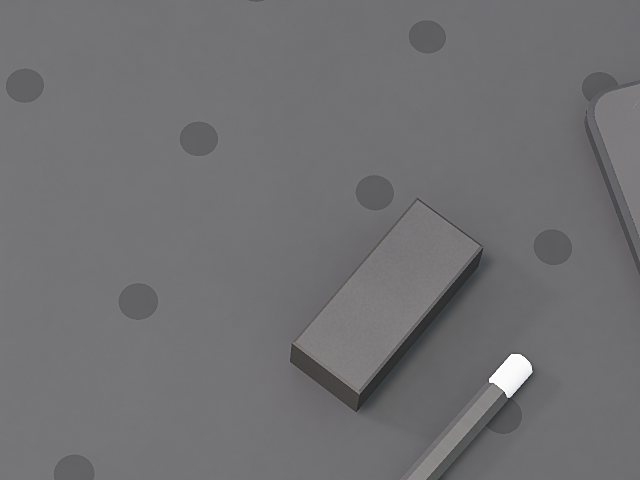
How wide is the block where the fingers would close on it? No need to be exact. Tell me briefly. The real-world width of the block is close to 3 cm.
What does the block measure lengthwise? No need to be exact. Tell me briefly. Along its longest axis, the block measures 6 cm.
